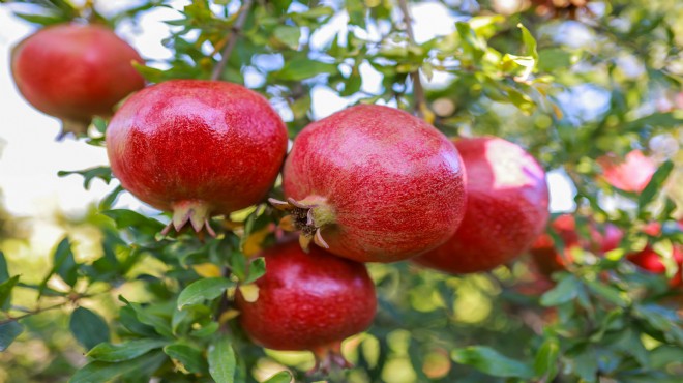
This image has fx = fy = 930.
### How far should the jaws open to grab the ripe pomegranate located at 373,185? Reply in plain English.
Roughly 8.8 cm.

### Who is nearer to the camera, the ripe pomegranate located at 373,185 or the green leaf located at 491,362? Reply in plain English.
The ripe pomegranate is nearer.

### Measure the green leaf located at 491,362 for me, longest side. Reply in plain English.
4.8 cm end to end.

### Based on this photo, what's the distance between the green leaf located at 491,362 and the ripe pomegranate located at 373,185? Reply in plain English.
It comes to 14.7 cm.

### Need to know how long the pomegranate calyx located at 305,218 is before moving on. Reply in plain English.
Somewhere around 3.8 cm.

